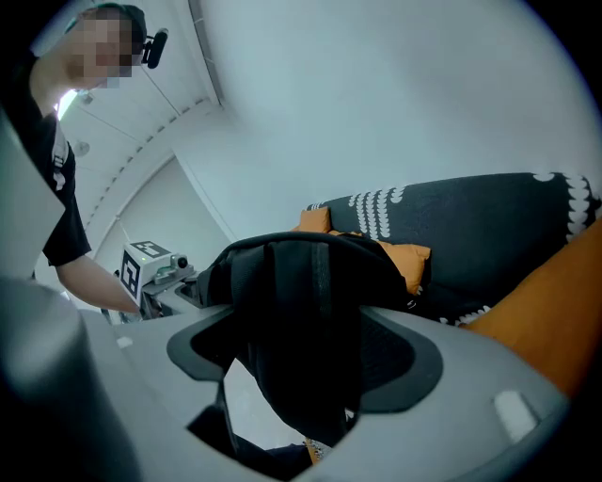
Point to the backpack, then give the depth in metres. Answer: (302, 310), 0.08 m
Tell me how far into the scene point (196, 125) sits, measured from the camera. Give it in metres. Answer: 1.54 m
